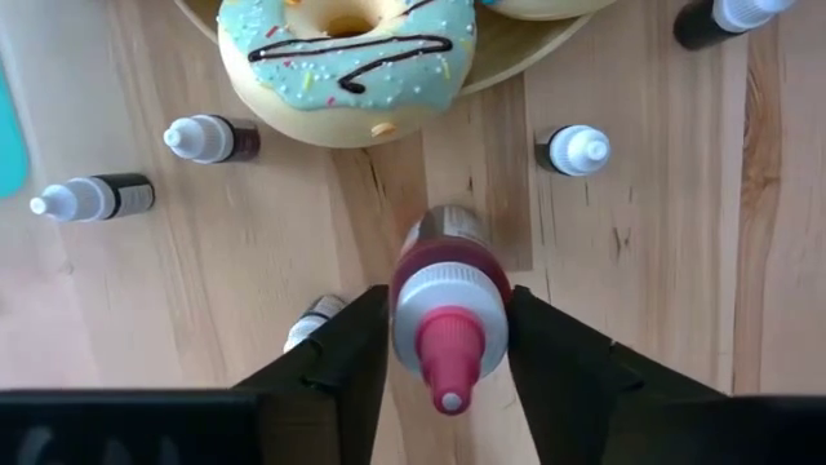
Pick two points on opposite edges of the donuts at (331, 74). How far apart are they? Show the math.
Actual span: about 7.1 cm
Edge pixels: (229, 74), (467, 74)
Span in pixels = 467 - 229 = 238 px
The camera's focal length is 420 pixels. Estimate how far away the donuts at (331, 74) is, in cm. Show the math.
Distance from the camera = focal length * actual span / span in pixels = 420 * 7.1 / 238 = 12.5 cm
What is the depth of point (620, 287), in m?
0.185
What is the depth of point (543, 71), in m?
0.170
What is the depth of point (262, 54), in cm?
11.7
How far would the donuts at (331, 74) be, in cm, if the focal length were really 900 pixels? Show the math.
Distance from the camera = focal length * actual span / span in pixels = 900 * 7.1 / 238 = 26.8 cm
